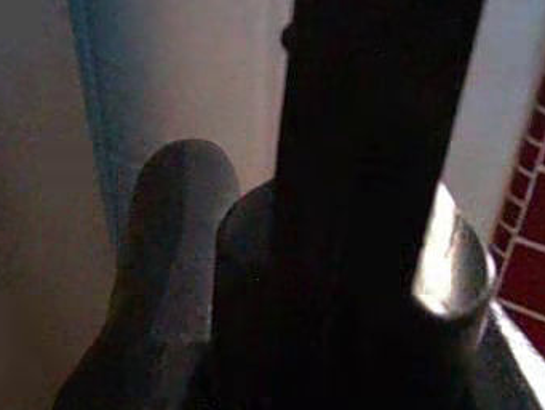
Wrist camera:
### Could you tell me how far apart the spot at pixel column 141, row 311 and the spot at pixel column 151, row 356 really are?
0.006 m

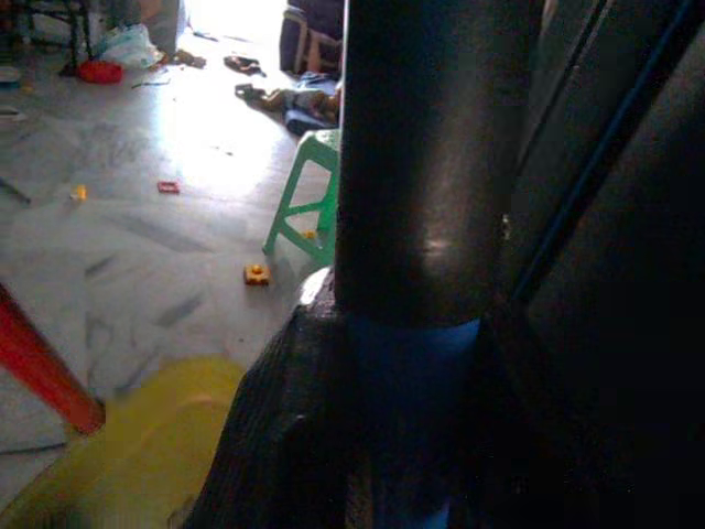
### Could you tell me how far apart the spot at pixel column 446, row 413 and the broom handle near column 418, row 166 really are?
0.038 m

